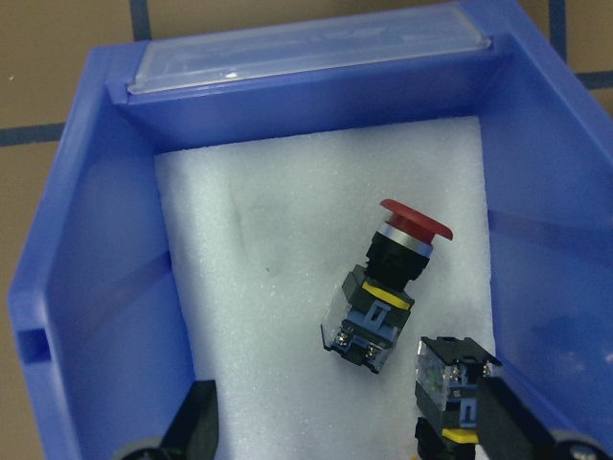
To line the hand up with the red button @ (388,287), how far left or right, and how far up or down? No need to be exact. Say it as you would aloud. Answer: Right twenty-four millimetres, up twenty-six millimetres
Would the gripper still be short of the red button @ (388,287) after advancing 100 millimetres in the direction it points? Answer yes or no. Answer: No
